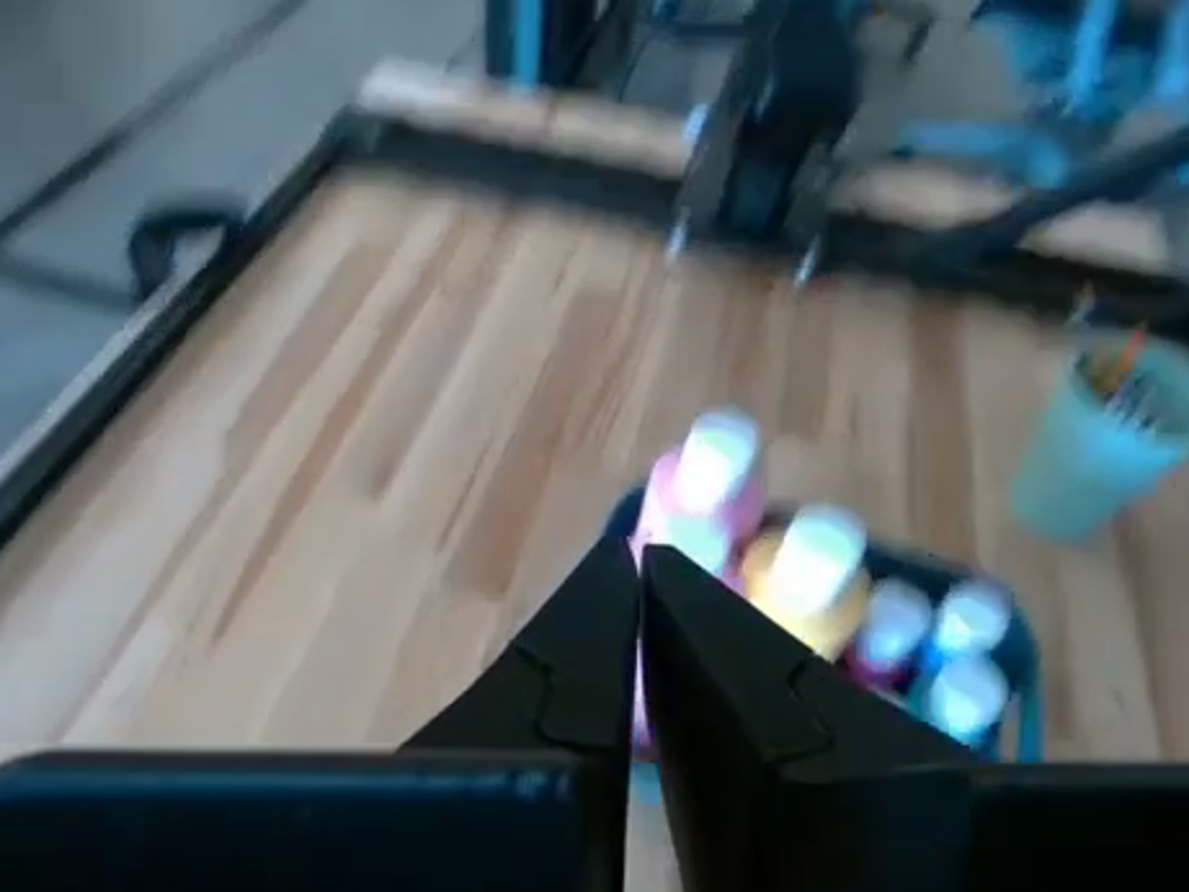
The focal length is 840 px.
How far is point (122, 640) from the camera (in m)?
0.43
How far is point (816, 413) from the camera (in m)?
0.57
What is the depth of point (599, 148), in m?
0.78
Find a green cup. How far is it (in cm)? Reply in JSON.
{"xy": [1110, 444], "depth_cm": 44.5}
